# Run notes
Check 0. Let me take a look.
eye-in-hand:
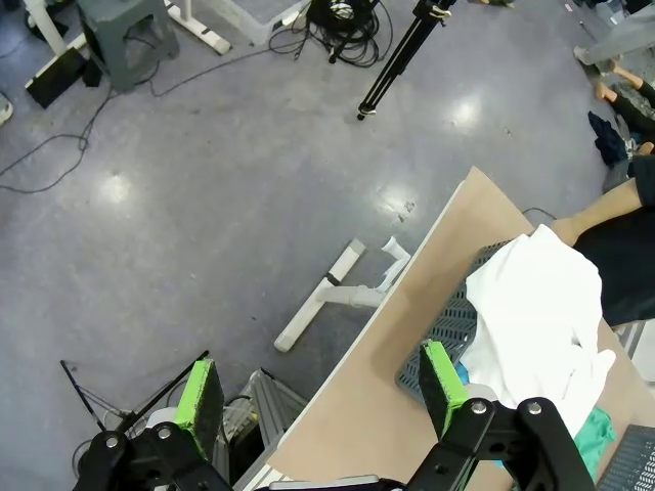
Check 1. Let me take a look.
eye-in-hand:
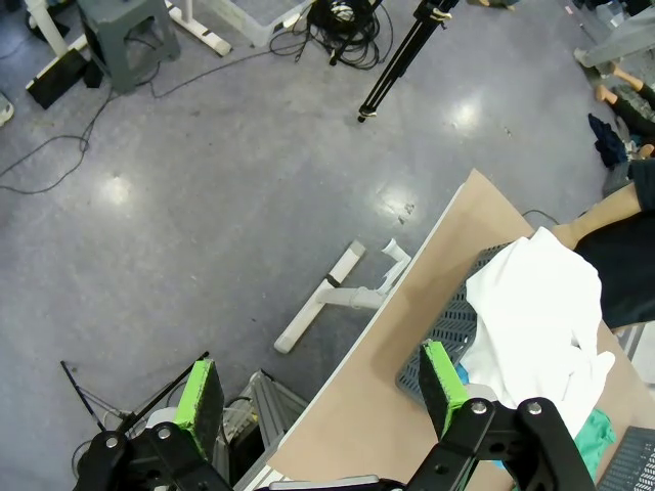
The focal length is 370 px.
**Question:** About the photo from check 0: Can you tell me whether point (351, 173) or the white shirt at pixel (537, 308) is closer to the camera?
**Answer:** The white shirt at pixel (537, 308)

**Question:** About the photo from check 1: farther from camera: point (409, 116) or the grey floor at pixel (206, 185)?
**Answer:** Point (409, 116)

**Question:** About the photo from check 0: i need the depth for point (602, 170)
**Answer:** Roughly 1.99 m

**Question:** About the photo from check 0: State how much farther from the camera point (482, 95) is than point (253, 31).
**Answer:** Roughly 0.34 m

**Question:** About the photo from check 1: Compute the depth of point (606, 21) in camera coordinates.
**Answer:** Roughly 2.42 m

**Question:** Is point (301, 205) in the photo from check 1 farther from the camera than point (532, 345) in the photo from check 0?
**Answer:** Yep

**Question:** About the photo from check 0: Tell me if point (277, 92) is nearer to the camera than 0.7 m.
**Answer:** Nope

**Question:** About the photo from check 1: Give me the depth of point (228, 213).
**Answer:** Roughly 1.36 m

